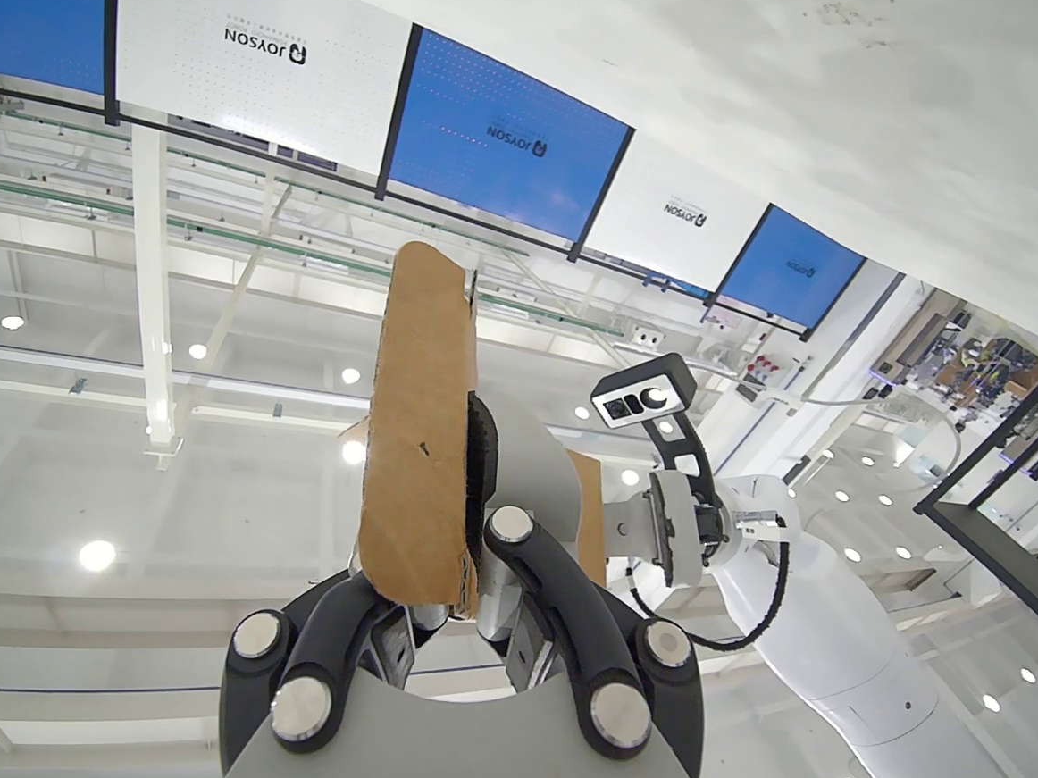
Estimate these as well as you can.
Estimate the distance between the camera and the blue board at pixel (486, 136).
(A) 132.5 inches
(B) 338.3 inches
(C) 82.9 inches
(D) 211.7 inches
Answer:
(C)
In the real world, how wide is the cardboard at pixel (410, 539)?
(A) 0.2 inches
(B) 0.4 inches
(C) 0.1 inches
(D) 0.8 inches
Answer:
(D)
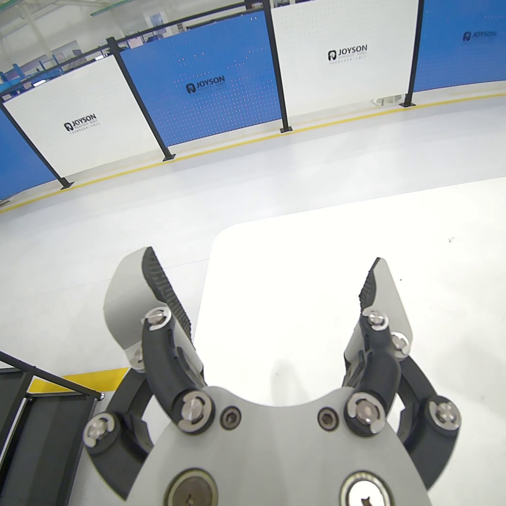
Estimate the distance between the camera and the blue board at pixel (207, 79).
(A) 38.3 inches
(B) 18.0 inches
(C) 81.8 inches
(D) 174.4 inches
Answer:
(C)
